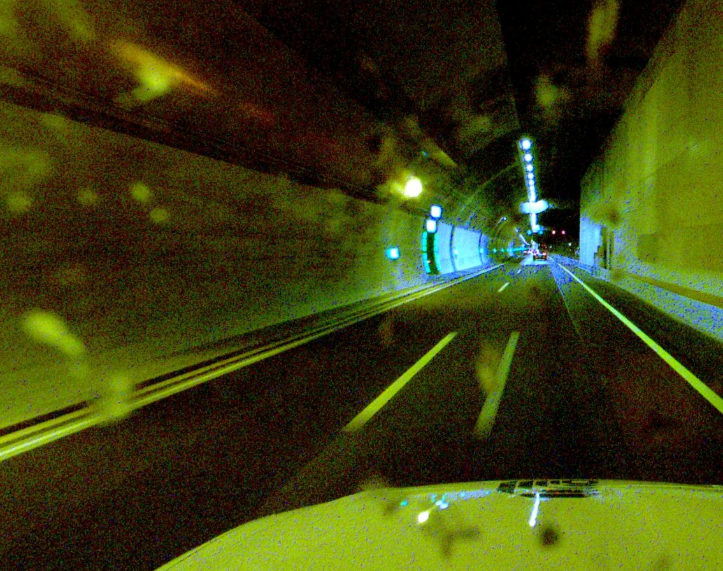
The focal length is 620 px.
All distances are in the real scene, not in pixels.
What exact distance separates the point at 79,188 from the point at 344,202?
31.6 ft

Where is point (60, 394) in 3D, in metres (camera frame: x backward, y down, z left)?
(-7.62, 1.08, 2.90)

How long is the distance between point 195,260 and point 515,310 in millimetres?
7568

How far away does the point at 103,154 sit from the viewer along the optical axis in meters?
8.96

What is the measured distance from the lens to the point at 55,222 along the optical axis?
850cm

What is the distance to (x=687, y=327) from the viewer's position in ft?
34.6

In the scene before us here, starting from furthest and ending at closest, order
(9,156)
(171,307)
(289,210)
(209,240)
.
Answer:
(289,210) → (209,240) → (171,307) → (9,156)

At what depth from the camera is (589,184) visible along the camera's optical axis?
4614 cm

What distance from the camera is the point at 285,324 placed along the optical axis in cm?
1335

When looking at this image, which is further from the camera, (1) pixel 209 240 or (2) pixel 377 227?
(2) pixel 377 227

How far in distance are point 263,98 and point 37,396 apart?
6096 millimetres

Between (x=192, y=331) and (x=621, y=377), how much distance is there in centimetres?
673

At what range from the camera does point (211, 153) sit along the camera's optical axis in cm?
1116

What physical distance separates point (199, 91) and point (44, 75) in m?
2.59

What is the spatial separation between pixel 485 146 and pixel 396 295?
10546 mm

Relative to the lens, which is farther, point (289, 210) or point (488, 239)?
point (488, 239)

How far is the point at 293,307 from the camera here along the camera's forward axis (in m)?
14.5

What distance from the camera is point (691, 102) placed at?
13.8 m

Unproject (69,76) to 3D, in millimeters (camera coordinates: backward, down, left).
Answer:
(-8002, -2345, 3079)

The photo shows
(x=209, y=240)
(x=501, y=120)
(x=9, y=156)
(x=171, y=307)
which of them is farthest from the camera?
(x=501, y=120)

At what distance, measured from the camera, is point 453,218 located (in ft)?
130

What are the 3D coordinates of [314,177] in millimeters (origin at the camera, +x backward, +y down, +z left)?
(-15392, -2547, 930)

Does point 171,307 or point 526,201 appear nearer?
point 171,307
